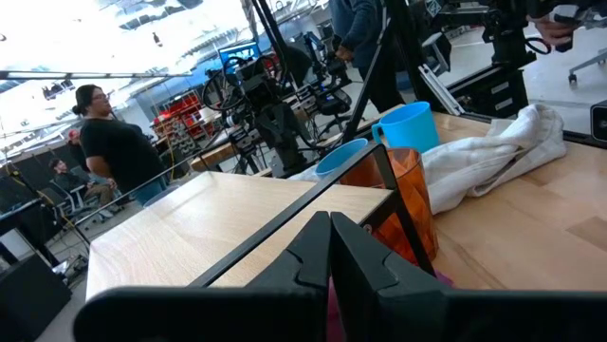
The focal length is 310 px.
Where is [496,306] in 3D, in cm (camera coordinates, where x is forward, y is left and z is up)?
(3.5, -2.2, -1.5)

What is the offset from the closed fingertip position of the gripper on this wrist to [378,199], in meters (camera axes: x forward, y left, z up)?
(0.079, -0.035, 0.003)

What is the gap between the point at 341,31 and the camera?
5.953ft

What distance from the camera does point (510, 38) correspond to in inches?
29.02

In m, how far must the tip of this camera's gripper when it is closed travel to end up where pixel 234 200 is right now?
0.216

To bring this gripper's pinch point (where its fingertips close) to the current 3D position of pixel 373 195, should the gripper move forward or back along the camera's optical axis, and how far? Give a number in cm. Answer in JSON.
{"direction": "forward", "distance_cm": 8.6}

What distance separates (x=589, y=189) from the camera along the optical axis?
317 mm

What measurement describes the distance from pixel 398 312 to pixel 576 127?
22.13 inches

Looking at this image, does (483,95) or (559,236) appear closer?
(559,236)

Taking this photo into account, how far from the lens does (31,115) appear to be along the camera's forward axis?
4.056 m

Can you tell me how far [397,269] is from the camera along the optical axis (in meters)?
0.066

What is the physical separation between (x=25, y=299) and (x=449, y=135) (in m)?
3.793

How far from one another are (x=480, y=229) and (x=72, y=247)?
522.7cm

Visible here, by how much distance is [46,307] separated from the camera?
9.551 feet

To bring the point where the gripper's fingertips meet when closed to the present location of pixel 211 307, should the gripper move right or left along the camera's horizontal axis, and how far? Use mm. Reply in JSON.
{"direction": "left", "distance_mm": 21}

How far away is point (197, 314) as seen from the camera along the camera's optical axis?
0.034 meters

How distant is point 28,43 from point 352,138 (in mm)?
5076

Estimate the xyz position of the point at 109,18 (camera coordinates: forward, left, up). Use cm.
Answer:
(398.5, 257.2, 203.1)

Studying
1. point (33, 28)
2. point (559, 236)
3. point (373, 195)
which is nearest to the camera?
point (373, 195)

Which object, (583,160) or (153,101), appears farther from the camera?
(153,101)

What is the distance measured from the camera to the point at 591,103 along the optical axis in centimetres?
211.8

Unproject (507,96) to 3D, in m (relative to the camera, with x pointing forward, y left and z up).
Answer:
(0.758, -0.504, 0.192)

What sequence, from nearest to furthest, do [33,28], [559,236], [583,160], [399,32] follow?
[559,236] → [583,160] → [399,32] → [33,28]

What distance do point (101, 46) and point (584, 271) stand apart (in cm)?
516.3

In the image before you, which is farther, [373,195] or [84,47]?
[84,47]

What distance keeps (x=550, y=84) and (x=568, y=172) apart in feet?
10.210

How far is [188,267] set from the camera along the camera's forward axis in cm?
21.6
